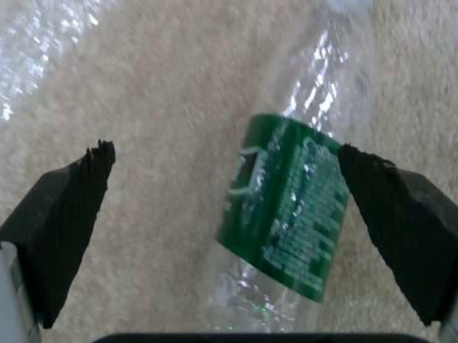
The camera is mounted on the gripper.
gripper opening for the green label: 5 centimeters.
